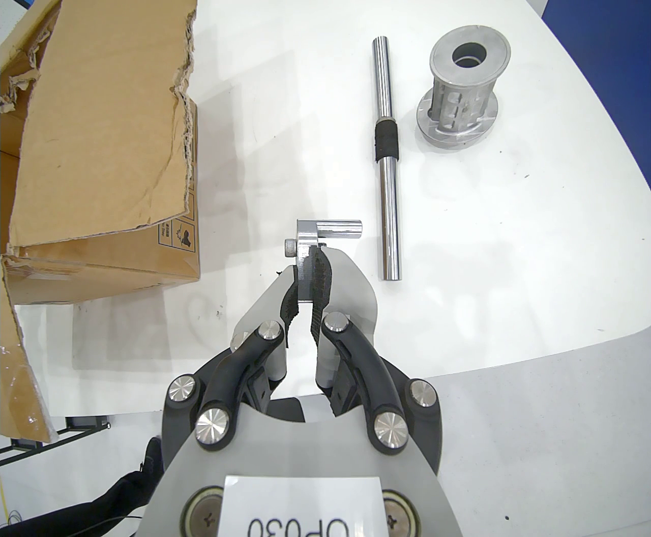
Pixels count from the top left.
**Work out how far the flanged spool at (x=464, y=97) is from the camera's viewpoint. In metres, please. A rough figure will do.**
0.15

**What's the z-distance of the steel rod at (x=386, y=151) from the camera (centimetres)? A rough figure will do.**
20

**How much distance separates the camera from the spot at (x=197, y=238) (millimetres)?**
287

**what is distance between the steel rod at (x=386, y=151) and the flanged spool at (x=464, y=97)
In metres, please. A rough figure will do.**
0.06

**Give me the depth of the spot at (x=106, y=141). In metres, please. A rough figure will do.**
0.14

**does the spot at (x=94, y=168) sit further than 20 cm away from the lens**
nope

